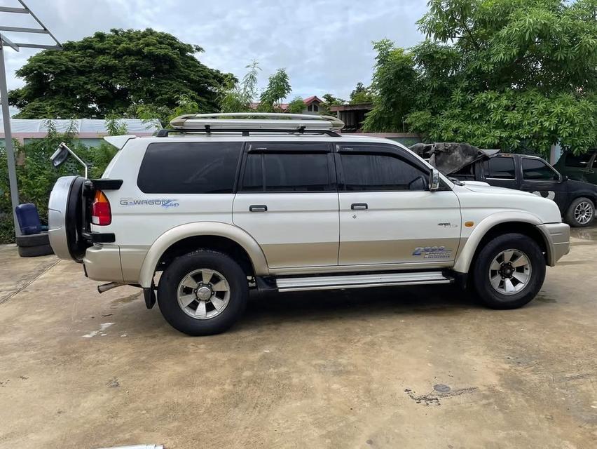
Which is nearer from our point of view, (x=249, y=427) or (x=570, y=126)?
(x=249, y=427)

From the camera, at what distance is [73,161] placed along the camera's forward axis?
10.3 meters

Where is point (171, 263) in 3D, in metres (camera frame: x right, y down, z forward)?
(-1.21, 0.37, 4.34)

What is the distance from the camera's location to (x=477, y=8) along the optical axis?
10992 millimetres

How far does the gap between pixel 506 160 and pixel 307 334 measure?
267 inches

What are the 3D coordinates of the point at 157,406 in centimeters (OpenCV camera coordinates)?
(-100, 128, 323)

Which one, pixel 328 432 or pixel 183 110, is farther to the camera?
pixel 183 110

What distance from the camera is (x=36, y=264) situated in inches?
303

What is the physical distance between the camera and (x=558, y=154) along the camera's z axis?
13.8m

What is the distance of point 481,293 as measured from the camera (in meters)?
4.94

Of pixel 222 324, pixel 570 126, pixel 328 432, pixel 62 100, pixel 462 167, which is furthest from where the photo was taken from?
pixel 62 100

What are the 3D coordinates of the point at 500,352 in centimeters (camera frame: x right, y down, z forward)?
(176, 111, 398)

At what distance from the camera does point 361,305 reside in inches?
210

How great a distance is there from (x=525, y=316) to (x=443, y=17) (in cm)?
899

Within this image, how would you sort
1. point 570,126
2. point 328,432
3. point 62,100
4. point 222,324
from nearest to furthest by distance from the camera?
point 328,432
point 222,324
point 570,126
point 62,100

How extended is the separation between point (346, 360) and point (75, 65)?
1171 inches

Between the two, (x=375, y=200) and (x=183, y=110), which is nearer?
(x=375, y=200)

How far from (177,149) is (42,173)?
22.6 ft

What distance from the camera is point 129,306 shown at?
547 cm

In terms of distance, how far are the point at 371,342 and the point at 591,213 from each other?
8.66 metres

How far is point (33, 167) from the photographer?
974 cm

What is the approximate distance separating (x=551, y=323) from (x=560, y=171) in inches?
347

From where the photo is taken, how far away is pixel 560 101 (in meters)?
10.3
